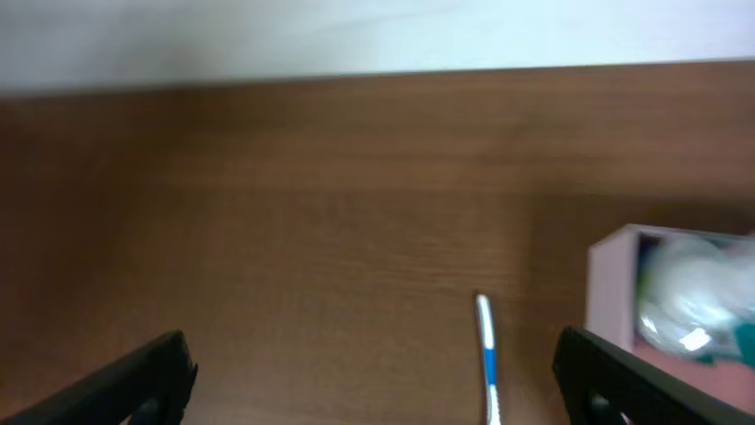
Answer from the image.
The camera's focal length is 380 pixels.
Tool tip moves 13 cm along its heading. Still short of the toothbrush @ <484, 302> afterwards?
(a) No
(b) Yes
b
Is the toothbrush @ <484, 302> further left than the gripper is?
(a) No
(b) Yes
a
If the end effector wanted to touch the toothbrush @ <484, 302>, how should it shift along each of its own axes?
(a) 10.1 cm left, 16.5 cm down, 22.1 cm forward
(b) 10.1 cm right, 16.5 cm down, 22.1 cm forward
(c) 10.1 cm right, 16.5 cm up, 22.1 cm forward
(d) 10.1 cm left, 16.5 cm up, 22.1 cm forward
b
